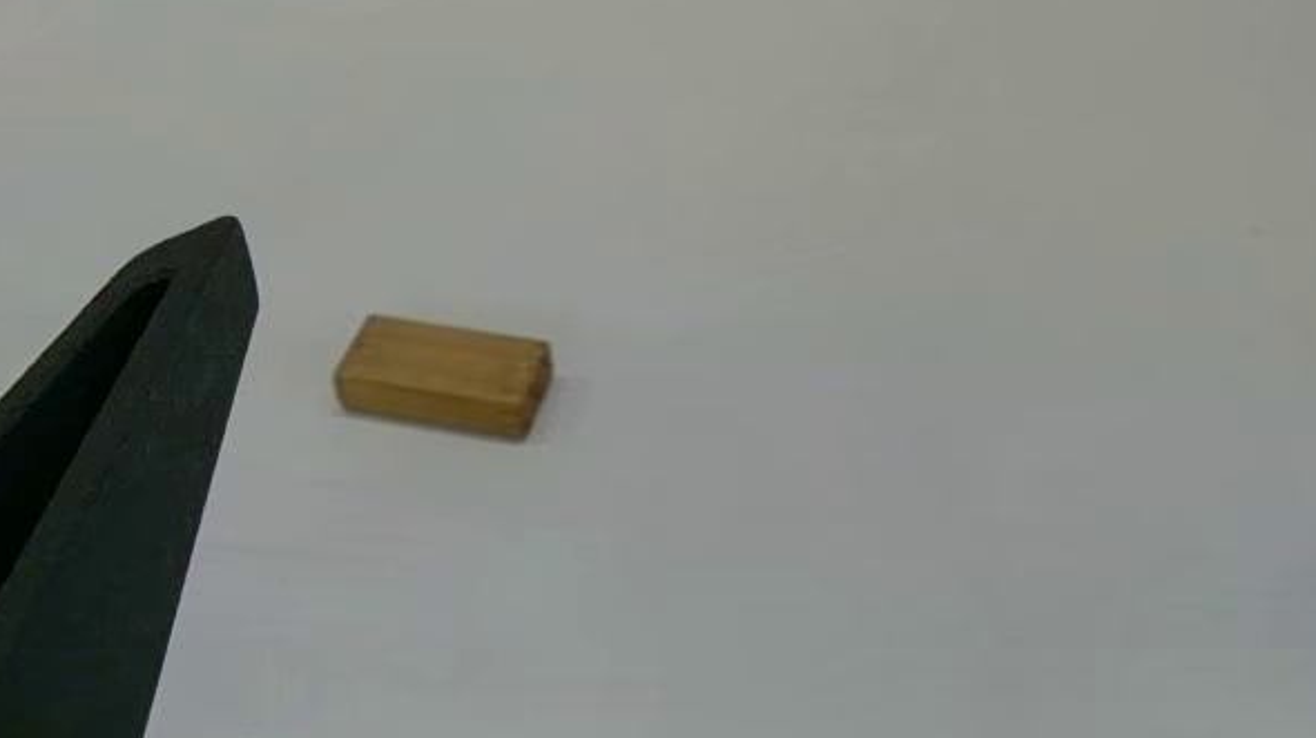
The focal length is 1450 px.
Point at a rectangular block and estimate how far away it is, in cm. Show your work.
Position in the image: (442, 373)
Edges: (340, 362), (547, 394)
Apparent span = √((547 - 340)² + (394 - 362)²) = 209 px
Real span ≈ 6.1 cm
Distance from the camera = focal length × real span / apparent span = 1450 × 6.1 / 209 = 42.3 cm
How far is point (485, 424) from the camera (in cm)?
40.8
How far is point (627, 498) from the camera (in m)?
0.390
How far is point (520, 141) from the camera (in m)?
0.530
